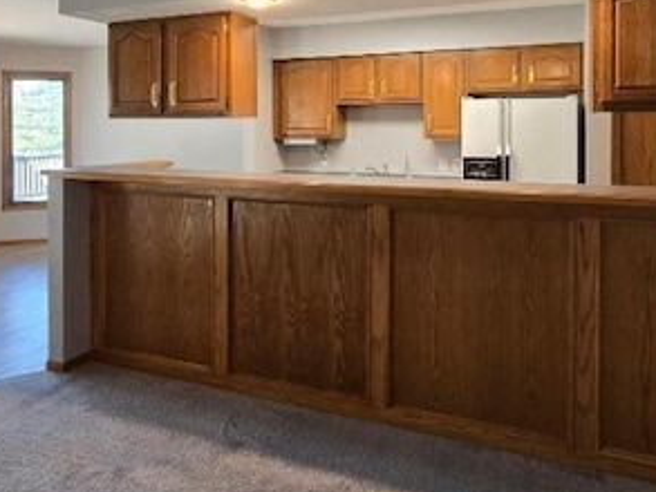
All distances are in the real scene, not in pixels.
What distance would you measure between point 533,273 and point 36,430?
2.32 m

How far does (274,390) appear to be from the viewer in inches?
140

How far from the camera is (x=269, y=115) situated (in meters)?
6.06

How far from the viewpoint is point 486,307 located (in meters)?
3.07

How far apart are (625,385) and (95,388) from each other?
256cm

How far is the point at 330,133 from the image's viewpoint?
587 cm

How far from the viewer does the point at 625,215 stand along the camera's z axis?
2754mm

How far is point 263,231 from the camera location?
3486mm

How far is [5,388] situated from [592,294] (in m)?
2.94

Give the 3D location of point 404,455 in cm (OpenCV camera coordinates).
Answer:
(31, 85, 303)

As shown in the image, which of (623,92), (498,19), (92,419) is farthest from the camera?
(498,19)

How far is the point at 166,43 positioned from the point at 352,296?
1.85 metres

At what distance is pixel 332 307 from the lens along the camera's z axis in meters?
3.39

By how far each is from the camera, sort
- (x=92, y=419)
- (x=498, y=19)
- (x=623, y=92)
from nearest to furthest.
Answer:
1. (x=623, y=92)
2. (x=92, y=419)
3. (x=498, y=19)

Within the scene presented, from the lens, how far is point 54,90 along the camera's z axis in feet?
25.6

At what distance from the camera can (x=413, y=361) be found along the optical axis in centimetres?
326

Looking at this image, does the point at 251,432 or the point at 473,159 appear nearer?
the point at 251,432

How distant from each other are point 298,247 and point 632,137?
246cm

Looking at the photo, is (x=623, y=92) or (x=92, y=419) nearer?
(x=623, y=92)

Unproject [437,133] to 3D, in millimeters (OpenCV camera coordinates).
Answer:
(892, -950, 5481)

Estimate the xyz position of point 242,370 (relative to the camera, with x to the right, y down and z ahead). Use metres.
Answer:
(-0.45, 0.62, 3.65)

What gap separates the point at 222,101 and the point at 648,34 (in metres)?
2.16

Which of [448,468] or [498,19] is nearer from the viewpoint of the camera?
[448,468]
